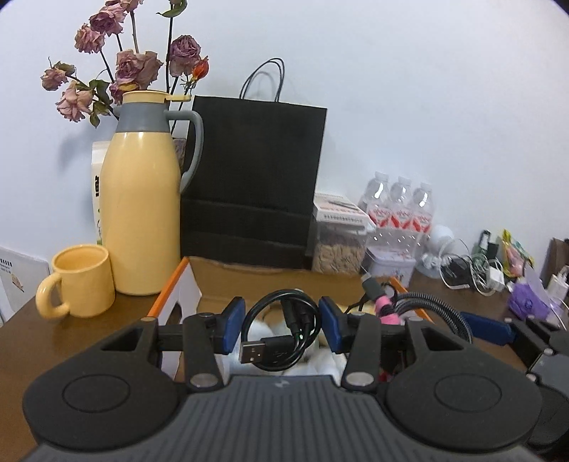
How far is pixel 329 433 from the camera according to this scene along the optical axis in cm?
4.2

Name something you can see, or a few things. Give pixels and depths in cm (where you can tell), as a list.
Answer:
- yellow jug (141,213): 34.1 cm
- black paper bag (256,178): 47.8 cm
- braided cable (437,309)
- yellow mug (80,284): 27.6 cm

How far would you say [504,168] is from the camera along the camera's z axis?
58.2 cm

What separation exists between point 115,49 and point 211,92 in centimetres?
32.0

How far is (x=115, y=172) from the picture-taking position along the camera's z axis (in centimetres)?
31.4

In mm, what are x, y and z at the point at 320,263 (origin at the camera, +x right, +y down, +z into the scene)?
(73, 52, 518)

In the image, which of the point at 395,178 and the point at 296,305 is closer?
the point at 296,305

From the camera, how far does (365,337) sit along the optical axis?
8.3cm

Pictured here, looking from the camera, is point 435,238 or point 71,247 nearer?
point 71,247

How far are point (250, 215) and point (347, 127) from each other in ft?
0.98

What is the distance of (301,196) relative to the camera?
48.2 centimetres

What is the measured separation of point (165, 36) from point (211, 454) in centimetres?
72.1

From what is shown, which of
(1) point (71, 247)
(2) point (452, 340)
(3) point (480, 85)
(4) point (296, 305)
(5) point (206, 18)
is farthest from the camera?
(3) point (480, 85)

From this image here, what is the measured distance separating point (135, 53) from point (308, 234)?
1.511 ft

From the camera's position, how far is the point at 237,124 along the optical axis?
17.77 inches

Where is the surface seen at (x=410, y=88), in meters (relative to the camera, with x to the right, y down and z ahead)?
(0.311, -0.361, 0.518)

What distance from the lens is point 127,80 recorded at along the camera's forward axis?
31.5 centimetres

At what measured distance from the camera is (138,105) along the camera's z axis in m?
0.31
